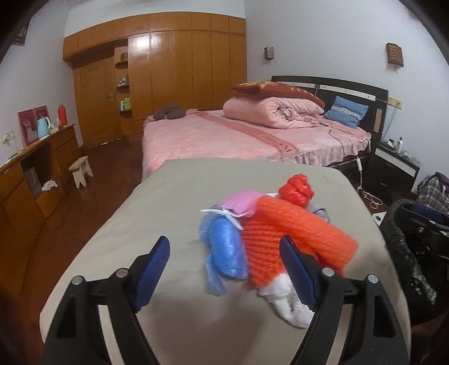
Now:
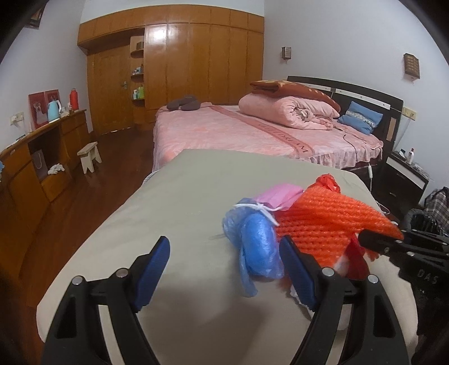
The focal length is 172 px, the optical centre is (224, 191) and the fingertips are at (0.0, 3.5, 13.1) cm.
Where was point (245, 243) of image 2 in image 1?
[213, 246]
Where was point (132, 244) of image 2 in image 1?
[121, 252]
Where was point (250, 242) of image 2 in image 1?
[216, 245]
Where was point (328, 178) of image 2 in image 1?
[298, 178]
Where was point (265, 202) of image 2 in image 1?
[230, 209]
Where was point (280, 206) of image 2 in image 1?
[245, 213]
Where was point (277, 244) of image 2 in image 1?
[242, 246]
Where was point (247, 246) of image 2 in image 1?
[214, 249]
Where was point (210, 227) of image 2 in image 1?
[188, 232]
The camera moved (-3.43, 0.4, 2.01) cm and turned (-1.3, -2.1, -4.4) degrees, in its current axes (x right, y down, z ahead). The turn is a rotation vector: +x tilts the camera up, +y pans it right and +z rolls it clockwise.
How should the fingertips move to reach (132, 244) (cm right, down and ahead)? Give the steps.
Match in image 1: (121, 252)
Lens distortion: too large to triangulate
Estimated depth ≈ 21.4 cm
Right of the camera ≈ -13.3 cm
Down from the camera ≈ 7.7 cm
From the fingertips = (right, down, depth) - fingertips = (-13.3, 7.7, 21.4) - (0.0, 3.5, 13.1) = (-13.3, 4.2, 8.3) cm
Between the fingers? no
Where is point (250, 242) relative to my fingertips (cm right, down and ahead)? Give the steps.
Match in image 1: (216, 245)
Lens distortion: small
With the camera's turn undone = (216, 245) rotated by (1.3, 2.1, 4.4) degrees = (218, 240)
Shift in x = 218 - 250 = -32 px
Pixels from centre = 218 - 224 = -6 px
Depth = (focal length * move right - pixels from centre * move ahead) / shift = (172 * (-3.43) - (-6) * 2.01) / (-32) = (-589.96 - (-12.06)) / (-32) = -577.9 / (-32) = 18.1 cm
Right of the camera ≈ 2.9 cm
Down from the camera ≈ 5.6 cm
From the fingertips = (right, down, depth) - fingertips = (2.9, 5.6, 18.1) - (0.0, 3.5, 13.1) = (2.9, 2.1, 5.0) cm
Between the fingers? no
